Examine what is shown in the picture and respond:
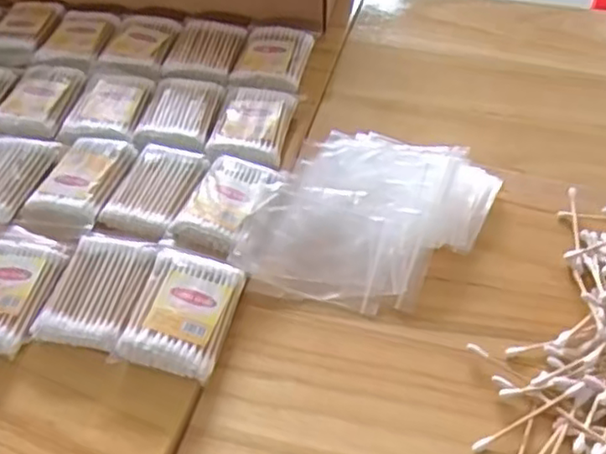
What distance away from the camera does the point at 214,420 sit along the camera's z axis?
377 mm

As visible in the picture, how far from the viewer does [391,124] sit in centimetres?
53.0

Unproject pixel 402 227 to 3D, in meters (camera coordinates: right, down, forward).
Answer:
(0.065, 0.000, 0.436)

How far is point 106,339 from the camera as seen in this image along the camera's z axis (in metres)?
0.390

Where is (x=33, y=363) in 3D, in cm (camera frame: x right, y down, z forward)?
(-15.9, 8.1, 39.6)

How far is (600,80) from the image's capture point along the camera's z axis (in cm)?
54.4

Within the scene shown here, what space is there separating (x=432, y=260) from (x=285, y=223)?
0.330ft

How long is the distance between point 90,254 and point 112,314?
54mm

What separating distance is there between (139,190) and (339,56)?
22.7 centimetres

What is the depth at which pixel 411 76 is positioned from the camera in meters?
0.565

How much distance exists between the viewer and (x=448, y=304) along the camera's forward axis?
41.5cm

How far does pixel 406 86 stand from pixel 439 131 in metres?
0.063

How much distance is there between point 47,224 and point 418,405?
0.910 feet

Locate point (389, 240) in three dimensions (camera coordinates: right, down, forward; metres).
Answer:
(0.056, 0.009, 0.434)

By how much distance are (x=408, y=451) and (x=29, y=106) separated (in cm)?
39.7

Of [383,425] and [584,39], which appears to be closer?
[383,425]

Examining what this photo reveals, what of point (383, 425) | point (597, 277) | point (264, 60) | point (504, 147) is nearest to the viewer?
point (383, 425)

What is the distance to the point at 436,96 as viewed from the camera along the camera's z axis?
0.548 metres

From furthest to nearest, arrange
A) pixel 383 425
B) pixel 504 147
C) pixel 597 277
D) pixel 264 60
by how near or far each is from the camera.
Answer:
pixel 264 60
pixel 504 147
pixel 597 277
pixel 383 425

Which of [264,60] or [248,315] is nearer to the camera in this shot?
[248,315]

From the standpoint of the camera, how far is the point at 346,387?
0.383 metres

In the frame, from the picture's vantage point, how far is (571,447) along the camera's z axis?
34.6cm
